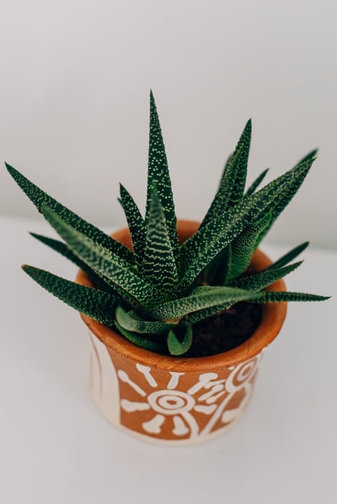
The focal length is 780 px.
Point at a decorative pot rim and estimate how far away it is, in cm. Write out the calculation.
Location: (198, 362)
Endpoints: (84, 322), (282, 324)
Size in the image = sqrt((282 - 84)^2 + (324 - 322)^2) = 198 px
True size ≈ 8.4 cm
Depth = focal length * true size / size in the image = 780 * 8.4 / 198 = 33.1 cm
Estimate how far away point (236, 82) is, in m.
0.43
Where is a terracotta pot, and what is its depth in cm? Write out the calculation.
Location: (177, 379)
Endpoints: (94, 399), (280, 328)
Size in the image = sqrt((280 - 94)^2 + (399 - 328)^2) = 199 px
True size ≈ 9.0 cm
Depth = focal length * true size / size in the image = 780 * 9.0 / 199 = 35.3 cm
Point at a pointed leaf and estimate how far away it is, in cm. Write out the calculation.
Location: (159, 174)
Endpoints: (150, 93), (174, 252)
Size in the image = sqrt((174 - 150)^2 + (252 - 93)^2) = 161 px
True size ≈ 6.4 cm
Depth = focal length * true size / size in the image = 780 * 6.4 / 161 = 31.0 cm
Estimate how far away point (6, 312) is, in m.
0.43
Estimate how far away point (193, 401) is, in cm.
34.9
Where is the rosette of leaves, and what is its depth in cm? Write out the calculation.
Location: (167, 265)
Endpoints: (38, 282), (305, 243)
Size in the image = sqrt((305 - 38)^2 + (282 - 243)^2) = 270 px
True size ≈ 11.2 cm
Depth = focal length * true size / size in the image = 780 * 11.2 / 270 = 32.4 cm
